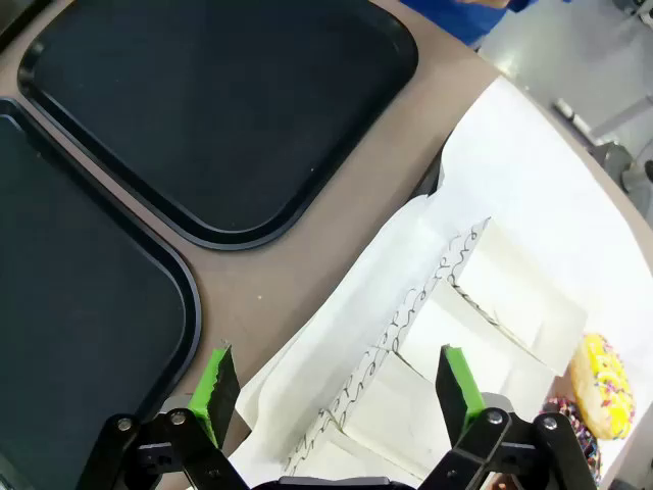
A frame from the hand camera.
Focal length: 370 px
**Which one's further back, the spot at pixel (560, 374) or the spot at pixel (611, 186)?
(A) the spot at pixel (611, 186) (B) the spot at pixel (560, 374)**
(A)

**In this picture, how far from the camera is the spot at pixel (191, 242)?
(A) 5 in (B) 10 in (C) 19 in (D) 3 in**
(B)

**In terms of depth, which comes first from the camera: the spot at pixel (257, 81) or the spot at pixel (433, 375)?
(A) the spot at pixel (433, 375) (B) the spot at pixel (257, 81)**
(A)

